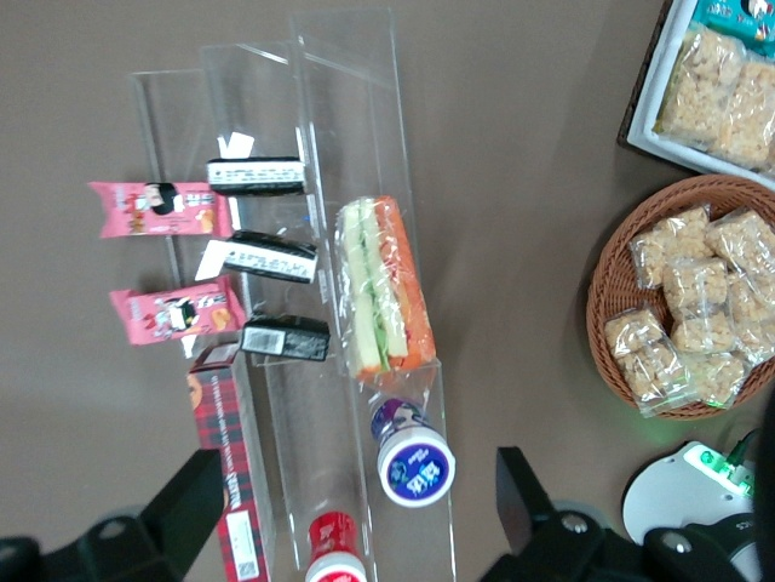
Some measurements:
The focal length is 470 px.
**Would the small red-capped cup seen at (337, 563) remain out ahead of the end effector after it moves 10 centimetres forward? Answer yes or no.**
Yes

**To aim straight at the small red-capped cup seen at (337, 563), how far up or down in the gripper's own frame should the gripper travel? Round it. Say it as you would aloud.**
Twenty-two centimetres down

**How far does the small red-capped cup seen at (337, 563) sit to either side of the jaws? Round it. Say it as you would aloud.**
Four centimetres left

